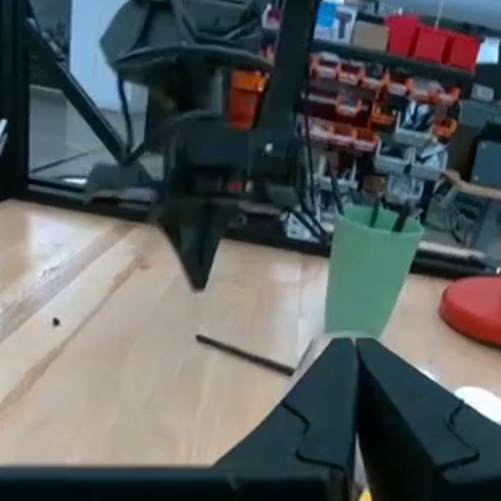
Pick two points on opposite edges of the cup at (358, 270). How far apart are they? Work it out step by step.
Physical span: about 7.2 cm
Endpoints: (330, 267), (406, 276)
Apparent span = sqrt((406 - 330)^2 + (276 - 267)^2) = 77 px
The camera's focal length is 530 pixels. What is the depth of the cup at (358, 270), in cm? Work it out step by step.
Distance = focal length * physical span / apparent span = 530 * 7.2 / 77 = 49.6 cm
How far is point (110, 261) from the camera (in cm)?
60.3
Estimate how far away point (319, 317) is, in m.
0.57
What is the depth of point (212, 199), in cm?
44.3
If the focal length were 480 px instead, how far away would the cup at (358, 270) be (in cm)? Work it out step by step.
Distance = focal length * physical span / apparent span = 480 * 7.2 / 77 = 44.9 cm
